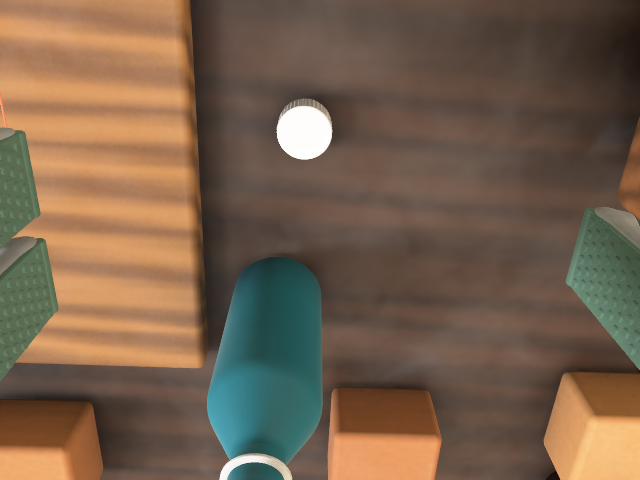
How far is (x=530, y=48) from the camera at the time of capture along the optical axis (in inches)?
11.92

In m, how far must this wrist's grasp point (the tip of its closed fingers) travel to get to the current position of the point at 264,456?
0.10

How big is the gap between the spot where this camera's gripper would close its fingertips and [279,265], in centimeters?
17.0

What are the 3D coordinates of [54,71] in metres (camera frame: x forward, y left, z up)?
(0.285, 0.134, 0.085)

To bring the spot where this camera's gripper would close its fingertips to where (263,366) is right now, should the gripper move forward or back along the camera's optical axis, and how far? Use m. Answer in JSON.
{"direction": "forward", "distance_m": 0.083}

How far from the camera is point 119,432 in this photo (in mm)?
422

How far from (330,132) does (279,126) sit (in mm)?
27

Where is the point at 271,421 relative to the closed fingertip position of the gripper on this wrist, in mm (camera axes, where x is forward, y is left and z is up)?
(69, 18, -80)

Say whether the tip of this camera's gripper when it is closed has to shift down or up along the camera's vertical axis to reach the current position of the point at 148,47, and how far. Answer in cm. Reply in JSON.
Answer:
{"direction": "up", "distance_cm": 9.4}

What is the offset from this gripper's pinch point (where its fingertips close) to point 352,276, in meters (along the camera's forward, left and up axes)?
(0.188, -0.023, -0.025)

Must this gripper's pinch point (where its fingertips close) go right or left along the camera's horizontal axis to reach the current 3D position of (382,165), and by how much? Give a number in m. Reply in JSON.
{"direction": "right", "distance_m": 0.039}

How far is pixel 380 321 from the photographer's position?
37.9 cm

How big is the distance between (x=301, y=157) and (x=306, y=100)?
0.103ft

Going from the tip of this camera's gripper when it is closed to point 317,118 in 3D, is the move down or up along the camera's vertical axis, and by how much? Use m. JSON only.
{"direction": "up", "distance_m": 0.063}

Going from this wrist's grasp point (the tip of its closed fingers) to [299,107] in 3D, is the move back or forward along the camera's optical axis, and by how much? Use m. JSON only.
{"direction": "forward", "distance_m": 0.122}

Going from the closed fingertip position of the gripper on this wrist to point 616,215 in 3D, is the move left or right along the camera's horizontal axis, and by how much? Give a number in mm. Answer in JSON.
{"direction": "right", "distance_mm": 88}

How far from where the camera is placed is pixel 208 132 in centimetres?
32.2

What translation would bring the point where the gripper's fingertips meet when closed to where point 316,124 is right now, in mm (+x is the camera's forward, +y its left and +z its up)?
(126, -1, 60)

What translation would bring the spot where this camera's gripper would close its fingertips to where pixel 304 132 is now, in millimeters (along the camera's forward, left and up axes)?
(128, 6, 56)

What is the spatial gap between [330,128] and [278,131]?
2.8 cm
